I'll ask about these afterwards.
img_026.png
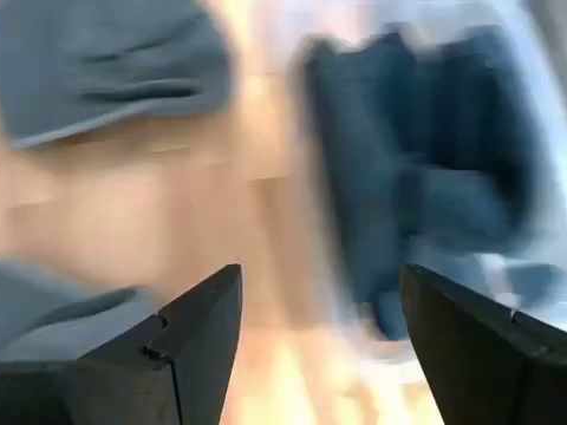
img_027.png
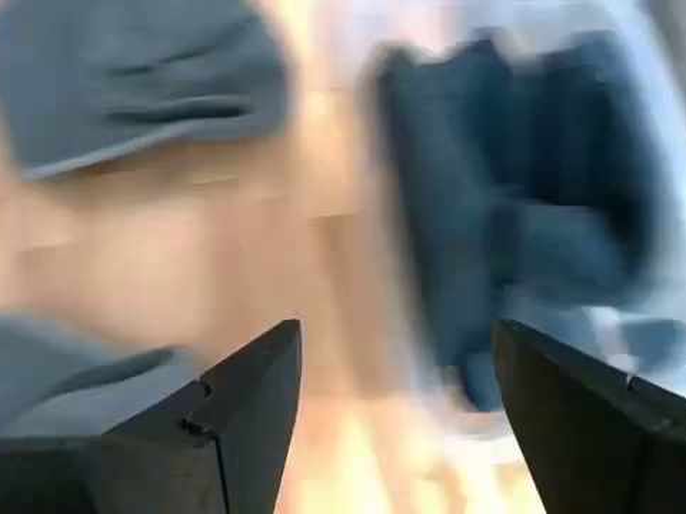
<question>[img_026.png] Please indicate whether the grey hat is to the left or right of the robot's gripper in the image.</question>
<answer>left</answer>
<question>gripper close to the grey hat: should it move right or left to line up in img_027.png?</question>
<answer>left</answer>
